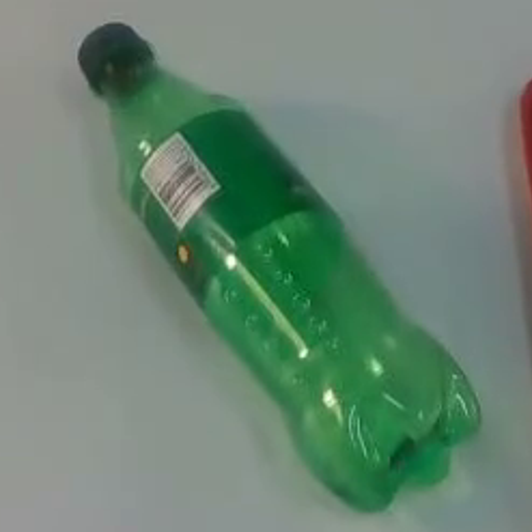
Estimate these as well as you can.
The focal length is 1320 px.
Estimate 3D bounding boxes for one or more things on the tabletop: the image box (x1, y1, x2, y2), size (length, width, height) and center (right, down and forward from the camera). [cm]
1. green plastic bottle: [78, 24, 480, 510]; [23.4, 5.3, 5.9]; [-1.2, -0.9, 50.2] cm

